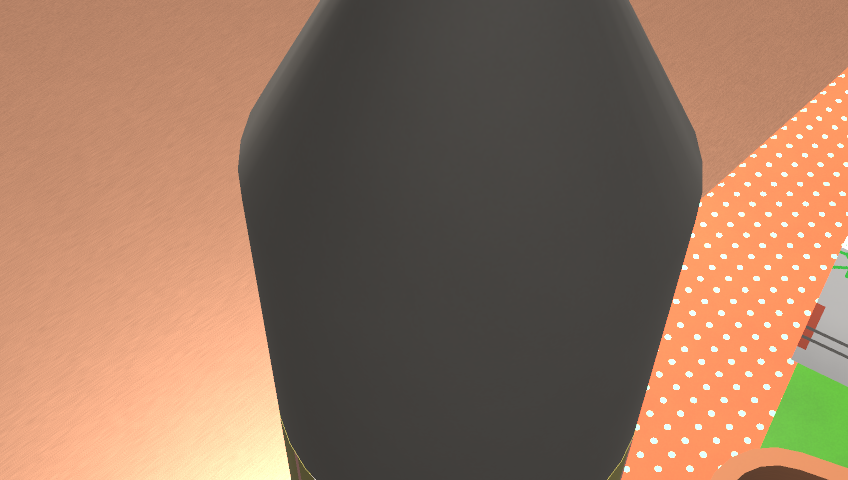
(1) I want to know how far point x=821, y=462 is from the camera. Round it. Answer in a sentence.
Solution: It's about 0.42 m away.
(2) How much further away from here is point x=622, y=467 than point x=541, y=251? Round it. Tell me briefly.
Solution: Roughly 0.09 m farther from the camera.
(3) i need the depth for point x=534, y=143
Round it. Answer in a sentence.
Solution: That's 0.18 m.
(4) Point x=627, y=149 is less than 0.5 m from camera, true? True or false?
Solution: True.
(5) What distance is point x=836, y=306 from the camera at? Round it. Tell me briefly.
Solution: 0.43 m or so.
